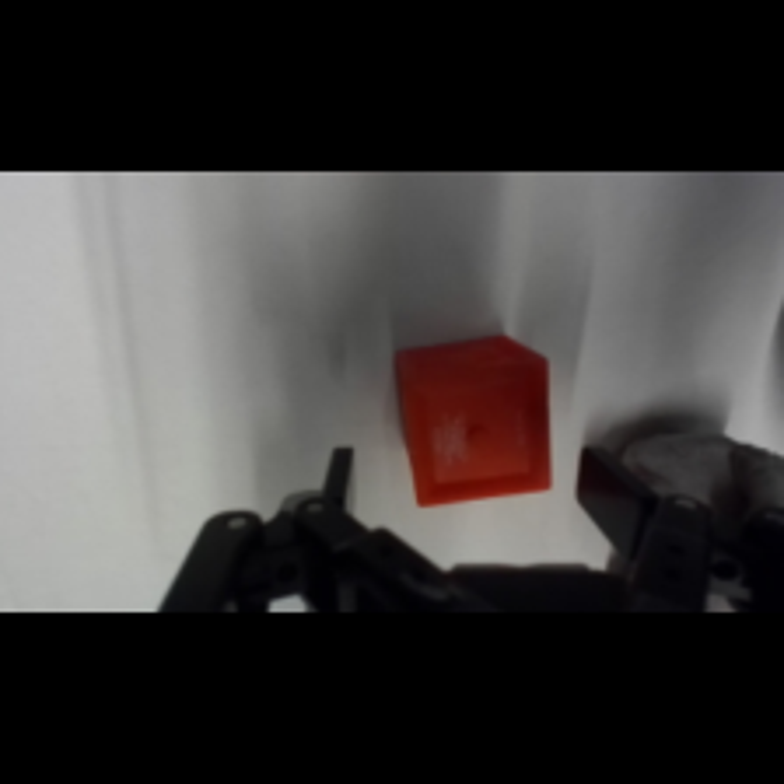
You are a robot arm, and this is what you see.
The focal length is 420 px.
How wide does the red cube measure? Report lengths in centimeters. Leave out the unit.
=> 5.4
